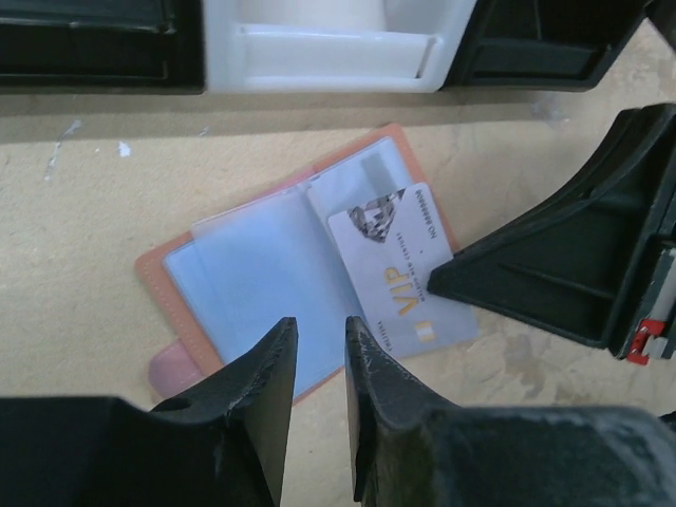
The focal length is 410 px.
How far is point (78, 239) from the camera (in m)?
0.182
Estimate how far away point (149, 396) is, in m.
0.192
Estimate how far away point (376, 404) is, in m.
0.072
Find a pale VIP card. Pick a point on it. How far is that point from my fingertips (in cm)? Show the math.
Where the fingertips would meet: pixel (320, 326), depth: about 14.8 cm
Pale VIP card: pixel (391, 238), depth: about 21.8 cm
Ahead = object depth - fingertip depth = 21.8 - 14.8 = 7.0 cm
Right of the fingertips: about 3.4 cm
Down from the fingertips: about -3.5 cm
Total distance = sqrt(ahead^2 + right^2 + down^2) = sqrt(7.0^2 + 3.4^2 + (-3.5)^2) = 8.5 cm
